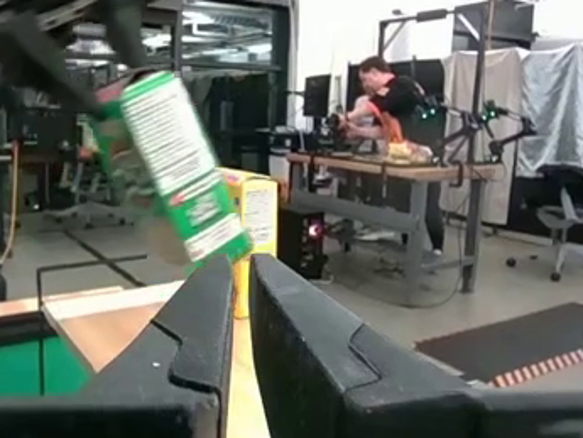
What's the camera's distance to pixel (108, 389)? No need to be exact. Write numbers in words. Six centimetres
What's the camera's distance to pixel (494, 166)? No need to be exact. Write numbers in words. Three hundred fifty-three centimetres
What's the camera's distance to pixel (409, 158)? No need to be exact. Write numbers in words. Three hundred thirty-three centimetres
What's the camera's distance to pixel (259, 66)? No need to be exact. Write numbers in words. Five hundred fourteen centimetres
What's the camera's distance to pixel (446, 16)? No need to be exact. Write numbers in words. Three hundred eighty-one centimetres
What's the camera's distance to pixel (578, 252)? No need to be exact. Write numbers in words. Four hundred three centimetres
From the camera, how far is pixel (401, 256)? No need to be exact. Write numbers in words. Three hundred fifty-four centimetres
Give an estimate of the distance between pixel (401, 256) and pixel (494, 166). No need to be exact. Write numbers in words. Seventy-seven centimetres
